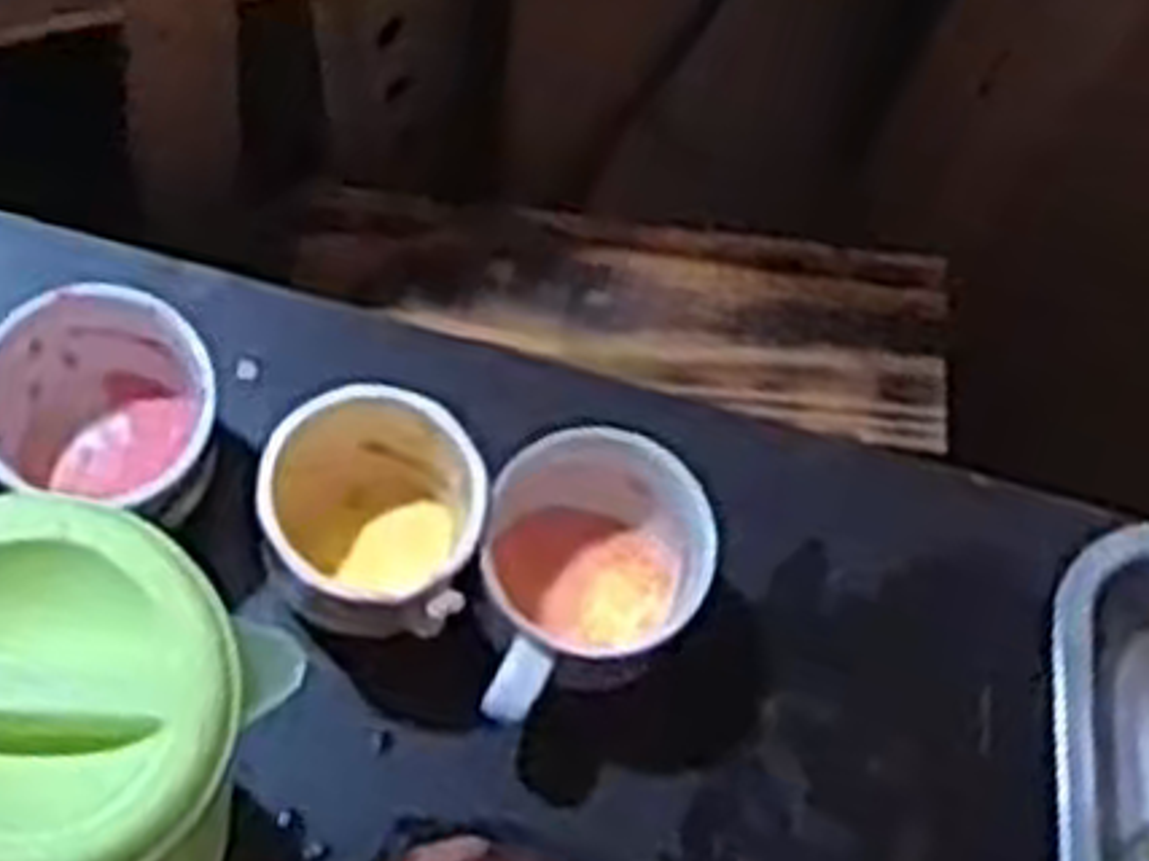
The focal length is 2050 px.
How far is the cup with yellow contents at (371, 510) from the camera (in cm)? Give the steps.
Edge pixels: (371, 383), (371, 638)
Actual size: about 9.1 cm
Size in the image = 638 - 383 = 255 px
Distance = focal length * actual size / size in the image = 2050 * 9.1 / 255 = 73.2 cm
